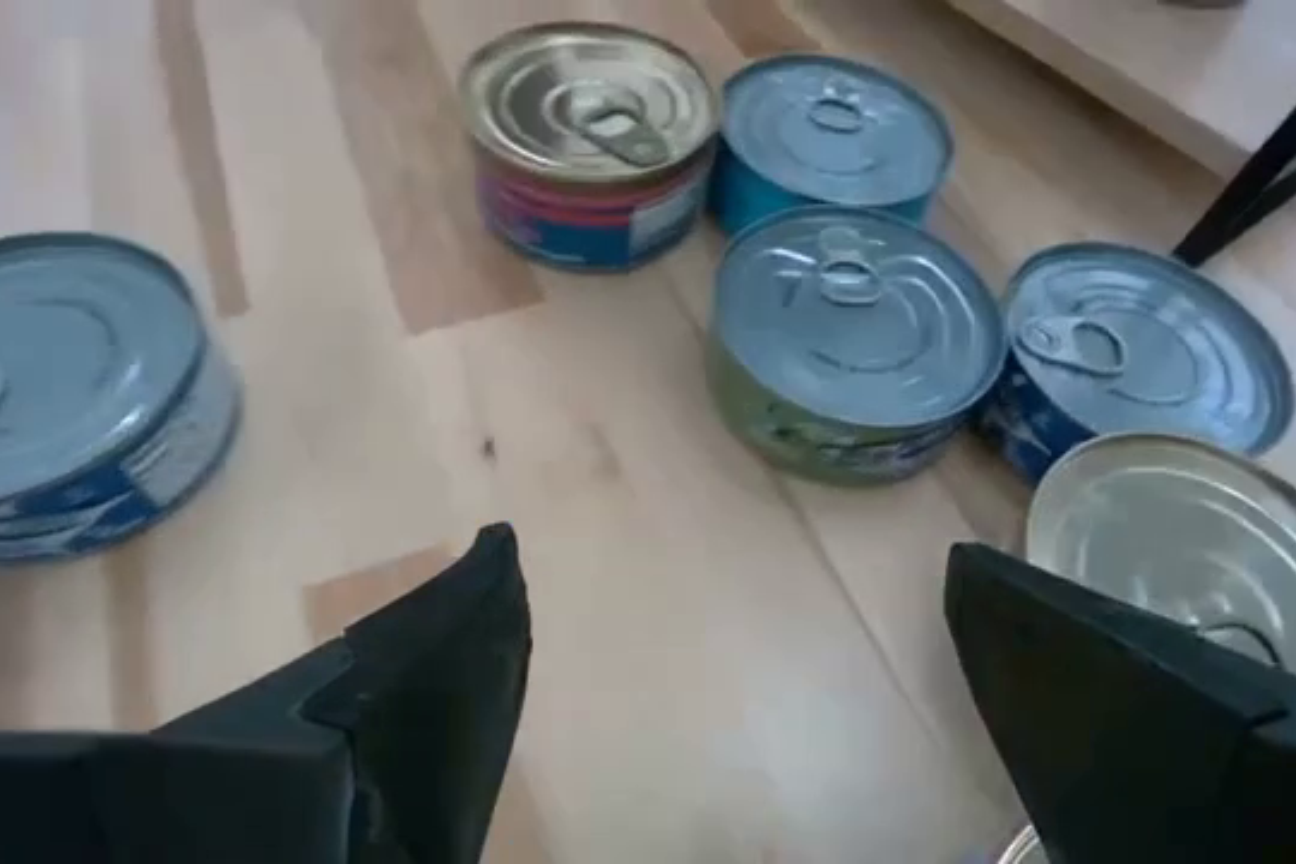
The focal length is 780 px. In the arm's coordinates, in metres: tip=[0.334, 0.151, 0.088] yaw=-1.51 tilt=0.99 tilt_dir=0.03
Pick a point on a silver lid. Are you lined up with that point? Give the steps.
Silver lid: at (1208, 565)
Spot straight below the gripper: (704, 743)
Error right in the image ≈ 0.114 m
Error up in the image ≈ 0.032 m
Image right, in the arm's axes = (cos(yaw), sin(yaw)) = (cos(-1.51), sin(-1.51)) = (0.061, -0.998)
Image up, in the arm's axes = (-sin(yaw), cos(yaw)) = (0.998, 0.061)
Move = error right × image right + error up × image up = 0.114 × (0.061, -0.998) + 0.032 × (0.998, 0.061) = (0.039, -0.112) m
Goal = tip + move = (0.334, 0.151) + (0.039, -0.112) = (0.373, 0.039) m
Length of the move = √(0.039² + (-0.112)²) = 0.119 m
Lined up (within 0.02 m)? 0.119 ≥ 0.02, so no
